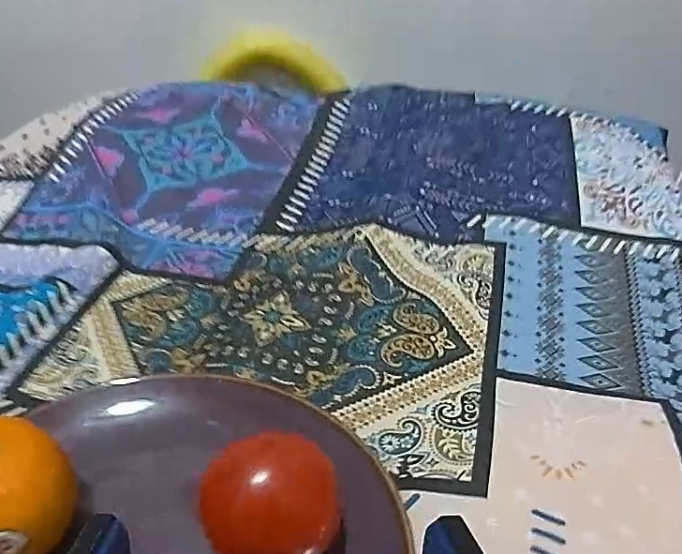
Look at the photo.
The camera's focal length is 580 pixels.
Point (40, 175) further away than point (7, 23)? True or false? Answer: false
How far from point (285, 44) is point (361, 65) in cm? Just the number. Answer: 16
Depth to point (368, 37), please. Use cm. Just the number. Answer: 116
